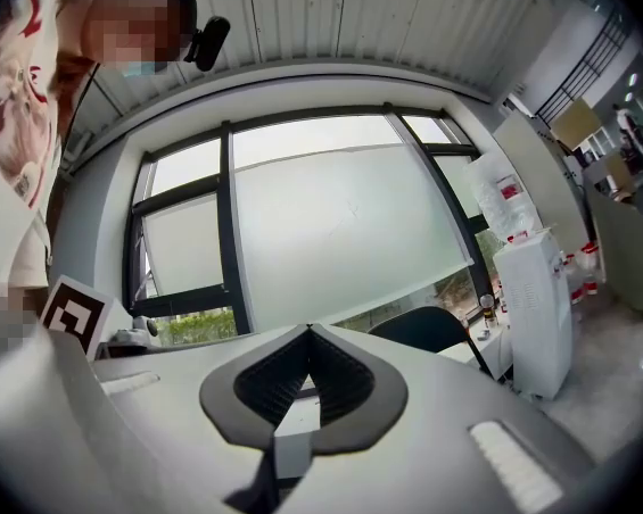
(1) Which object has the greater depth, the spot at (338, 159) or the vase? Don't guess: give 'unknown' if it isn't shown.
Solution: unknown
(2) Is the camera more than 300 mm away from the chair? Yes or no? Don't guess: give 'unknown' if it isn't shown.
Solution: Yes
